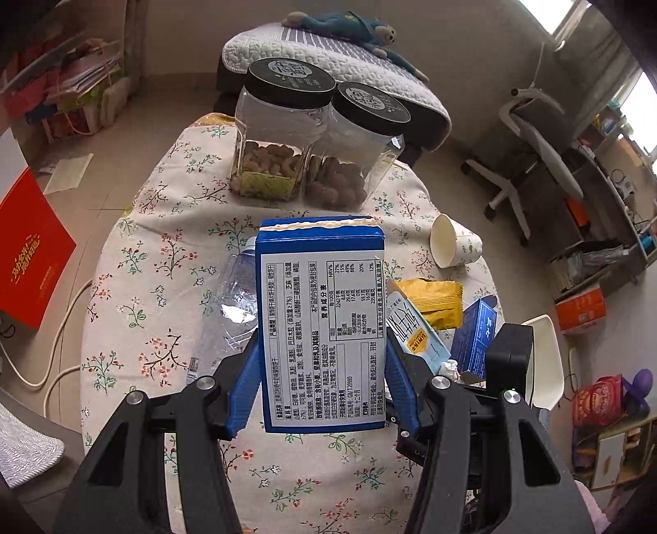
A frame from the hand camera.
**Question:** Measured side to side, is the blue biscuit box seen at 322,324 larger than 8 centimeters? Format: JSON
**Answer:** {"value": false}

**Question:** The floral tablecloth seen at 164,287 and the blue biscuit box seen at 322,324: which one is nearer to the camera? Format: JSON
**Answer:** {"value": "blue biscuit box"}

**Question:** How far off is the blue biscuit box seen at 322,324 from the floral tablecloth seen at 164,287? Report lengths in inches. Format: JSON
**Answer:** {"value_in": 8.2}

